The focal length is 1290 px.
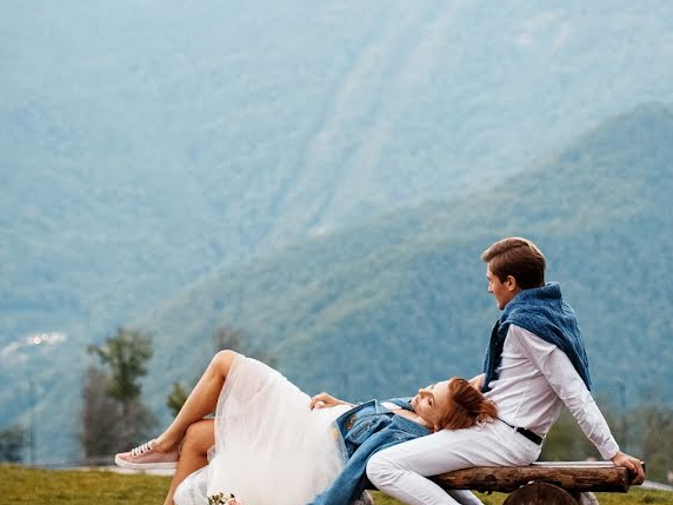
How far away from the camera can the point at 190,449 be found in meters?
8.45

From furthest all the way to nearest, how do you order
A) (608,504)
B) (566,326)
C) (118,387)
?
(118,387) → (608,504) → (566,326)

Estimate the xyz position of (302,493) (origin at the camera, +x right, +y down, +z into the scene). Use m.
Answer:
(-0.21, 1.49, 7.96)

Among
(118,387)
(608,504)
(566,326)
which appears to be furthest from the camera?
(118,387)

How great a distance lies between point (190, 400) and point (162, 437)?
0.29 meters

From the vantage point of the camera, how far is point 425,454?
7563mm

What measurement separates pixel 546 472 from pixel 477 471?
1.39 feet

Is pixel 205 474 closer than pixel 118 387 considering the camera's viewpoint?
Yes

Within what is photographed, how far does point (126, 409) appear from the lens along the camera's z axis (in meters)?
64.0

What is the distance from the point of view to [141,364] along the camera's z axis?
6663 cm

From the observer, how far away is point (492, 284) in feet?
25.0

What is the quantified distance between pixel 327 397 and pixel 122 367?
185 ft

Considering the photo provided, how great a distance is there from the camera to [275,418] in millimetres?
8198

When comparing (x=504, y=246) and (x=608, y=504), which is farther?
(x=608, y=504)

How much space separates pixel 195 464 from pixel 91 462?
53.7 m

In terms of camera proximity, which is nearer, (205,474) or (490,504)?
(205,474)

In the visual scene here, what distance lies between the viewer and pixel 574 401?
727cm

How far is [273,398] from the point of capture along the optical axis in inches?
324

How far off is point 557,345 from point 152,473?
882cm

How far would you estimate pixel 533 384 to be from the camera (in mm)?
7493

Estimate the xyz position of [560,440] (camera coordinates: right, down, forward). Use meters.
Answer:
(13.06, 10.97, 74.83)

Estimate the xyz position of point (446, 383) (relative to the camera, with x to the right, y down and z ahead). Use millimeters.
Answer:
(668, 793, 7808)

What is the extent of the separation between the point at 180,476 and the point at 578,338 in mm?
2801
